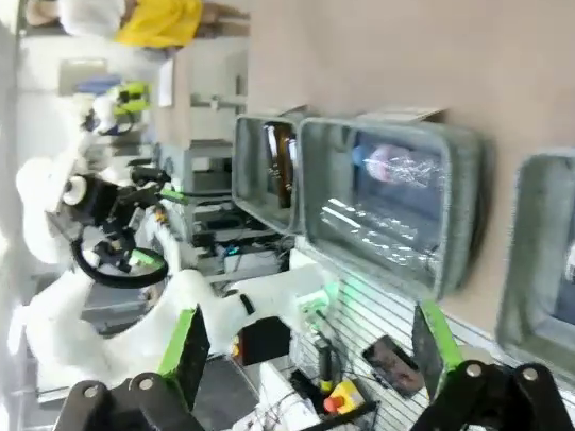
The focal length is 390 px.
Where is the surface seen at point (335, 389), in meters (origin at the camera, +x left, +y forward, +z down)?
(-0.134, 1.020, 0.497)

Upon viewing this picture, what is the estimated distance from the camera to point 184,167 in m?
2.141

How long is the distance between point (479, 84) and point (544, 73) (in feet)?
0.312

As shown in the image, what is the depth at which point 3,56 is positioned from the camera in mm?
3687

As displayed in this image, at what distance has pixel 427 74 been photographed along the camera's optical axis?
1.650ft

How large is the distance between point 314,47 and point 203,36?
1769mm

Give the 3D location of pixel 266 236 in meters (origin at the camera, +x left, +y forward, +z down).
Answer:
(0.139, 2.513, 0.135)

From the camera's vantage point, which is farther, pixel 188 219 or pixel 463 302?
pixel 188 219

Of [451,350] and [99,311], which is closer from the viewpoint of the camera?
[451,350]

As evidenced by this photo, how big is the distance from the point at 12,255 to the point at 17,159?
1412 mm

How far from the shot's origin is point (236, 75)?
9.080 ft

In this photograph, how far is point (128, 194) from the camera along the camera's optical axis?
0.523m

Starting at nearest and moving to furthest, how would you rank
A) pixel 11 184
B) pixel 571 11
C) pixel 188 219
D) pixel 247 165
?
pixel 571 11, pixel 247 165, pixel 188 219, pixel 11 184

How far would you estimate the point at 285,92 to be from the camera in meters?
0.856

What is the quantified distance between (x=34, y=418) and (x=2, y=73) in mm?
4012

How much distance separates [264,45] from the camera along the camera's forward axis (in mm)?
921

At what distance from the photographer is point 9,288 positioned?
11.191 ft

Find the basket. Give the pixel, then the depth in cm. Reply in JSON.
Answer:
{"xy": [522, 269], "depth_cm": 36.8}
